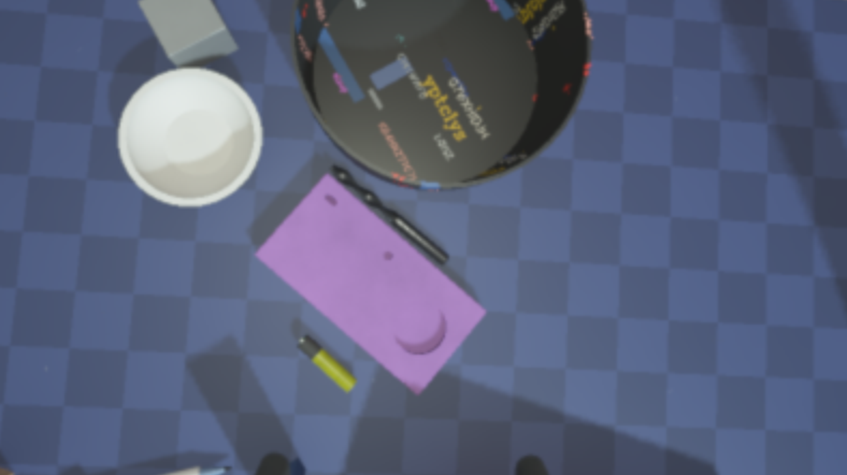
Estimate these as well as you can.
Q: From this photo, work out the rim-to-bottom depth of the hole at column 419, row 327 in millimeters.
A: ~5 millimeters
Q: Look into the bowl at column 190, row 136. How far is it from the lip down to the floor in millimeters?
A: ~19 millimeters
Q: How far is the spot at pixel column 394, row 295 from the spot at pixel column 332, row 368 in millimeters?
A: ~61 millimeters
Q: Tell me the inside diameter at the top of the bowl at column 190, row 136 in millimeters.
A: ~78 millimeters
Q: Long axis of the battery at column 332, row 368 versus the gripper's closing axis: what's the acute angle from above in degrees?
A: ~42 degrees
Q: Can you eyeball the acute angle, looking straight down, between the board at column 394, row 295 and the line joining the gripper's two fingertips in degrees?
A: ~40 degrees
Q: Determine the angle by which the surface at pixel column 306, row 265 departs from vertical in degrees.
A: ~90 degrees
